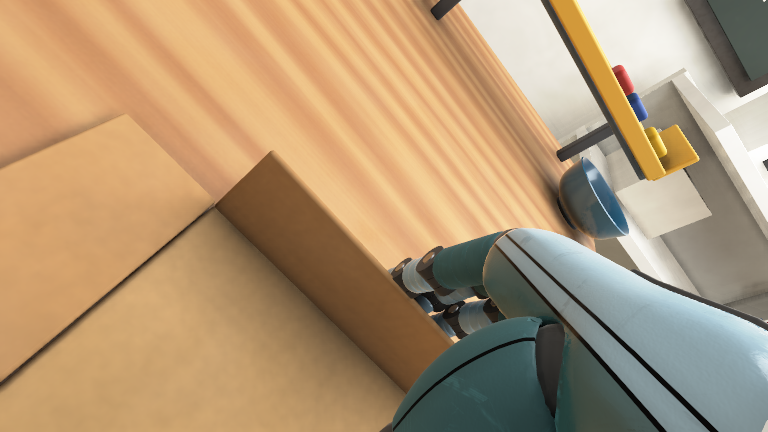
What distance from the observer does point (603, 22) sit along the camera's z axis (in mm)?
2439

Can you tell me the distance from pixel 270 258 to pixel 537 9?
2.790 meters

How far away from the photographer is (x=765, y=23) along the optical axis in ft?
7.054

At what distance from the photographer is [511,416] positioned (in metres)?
0.071

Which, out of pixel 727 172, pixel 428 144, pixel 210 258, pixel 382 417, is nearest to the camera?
pixel 210 258

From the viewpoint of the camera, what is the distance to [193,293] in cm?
16.0

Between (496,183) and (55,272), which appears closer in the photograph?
(55,272)

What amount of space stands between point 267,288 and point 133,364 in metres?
0.059

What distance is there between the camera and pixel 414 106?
0.392 metres

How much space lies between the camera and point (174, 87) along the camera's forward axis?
0.202 m

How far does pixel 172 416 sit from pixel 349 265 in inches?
3.10

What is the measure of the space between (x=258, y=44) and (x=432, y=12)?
0.370 meters

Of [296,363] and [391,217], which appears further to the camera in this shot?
[391,217]

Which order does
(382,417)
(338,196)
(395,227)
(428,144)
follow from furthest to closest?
(428,144)
(395,227)
(338,196)
(382,417)

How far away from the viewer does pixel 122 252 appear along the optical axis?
0.146 metres

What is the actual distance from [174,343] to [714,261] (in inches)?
136.69

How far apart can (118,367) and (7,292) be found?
3.7cm

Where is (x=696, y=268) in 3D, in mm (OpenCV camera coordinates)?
(2097, 352, 2851)

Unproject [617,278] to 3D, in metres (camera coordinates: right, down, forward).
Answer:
(0.044, 0.012, 0.079)

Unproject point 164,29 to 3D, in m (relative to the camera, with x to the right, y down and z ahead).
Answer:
(-0.111, -0.094, 0.214)

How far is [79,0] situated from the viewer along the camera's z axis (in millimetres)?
186

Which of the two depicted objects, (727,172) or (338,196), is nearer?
(338,196)

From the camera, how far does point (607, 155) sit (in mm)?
2576
